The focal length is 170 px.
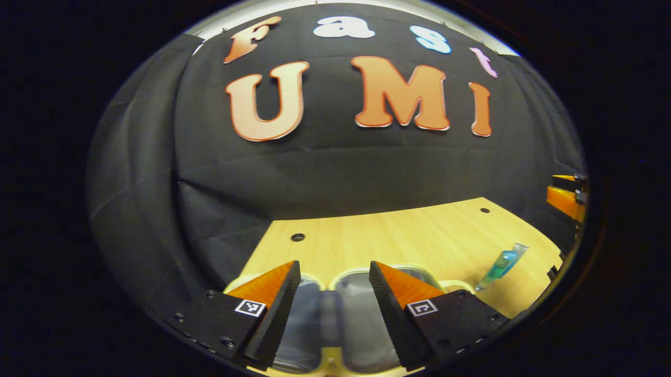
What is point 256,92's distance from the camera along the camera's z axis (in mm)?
453

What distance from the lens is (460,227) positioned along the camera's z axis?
0.534 metres

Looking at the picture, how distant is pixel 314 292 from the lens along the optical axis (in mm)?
297

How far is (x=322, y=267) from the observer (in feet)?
1.461

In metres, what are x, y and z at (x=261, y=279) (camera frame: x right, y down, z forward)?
(-0.054, 0.075, 0.100)

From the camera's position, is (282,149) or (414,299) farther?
(282,149)

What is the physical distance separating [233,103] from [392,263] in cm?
82.8

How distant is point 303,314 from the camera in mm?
240

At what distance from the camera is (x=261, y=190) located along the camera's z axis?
64.3 cm

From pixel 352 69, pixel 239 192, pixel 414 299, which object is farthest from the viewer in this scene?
pixel 239 192

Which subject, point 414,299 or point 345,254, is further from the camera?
point 345,254

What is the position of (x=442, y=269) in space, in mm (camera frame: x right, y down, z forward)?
(312, 260, 363)

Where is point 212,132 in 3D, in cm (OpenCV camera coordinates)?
(-50.1, -27.2, 51.3)

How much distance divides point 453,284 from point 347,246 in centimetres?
36.6

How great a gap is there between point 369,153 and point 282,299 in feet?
1.869

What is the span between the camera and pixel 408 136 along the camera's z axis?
1.796 feet

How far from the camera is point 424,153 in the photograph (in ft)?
1.914

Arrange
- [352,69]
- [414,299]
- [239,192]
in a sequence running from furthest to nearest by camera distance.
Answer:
[239,192], [352,69], [414,299]

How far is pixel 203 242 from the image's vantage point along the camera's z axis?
0.602m

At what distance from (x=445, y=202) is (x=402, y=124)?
493 millimetres

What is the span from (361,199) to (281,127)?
0.438 m

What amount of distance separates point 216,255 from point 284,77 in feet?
3.058

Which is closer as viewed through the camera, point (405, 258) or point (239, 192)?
point (405, 258)
